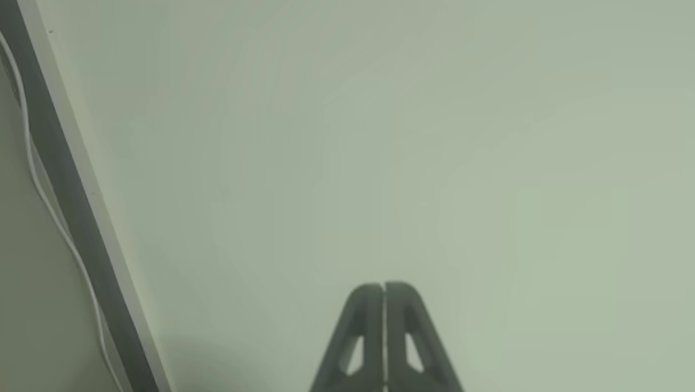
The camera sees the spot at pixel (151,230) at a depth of 831 mm.
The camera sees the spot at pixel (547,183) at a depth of 714 mm.
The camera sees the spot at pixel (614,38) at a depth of 633 mm.
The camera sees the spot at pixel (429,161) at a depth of 726 mm.
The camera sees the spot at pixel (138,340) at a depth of 912 mm.
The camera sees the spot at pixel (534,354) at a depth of 826 mm.
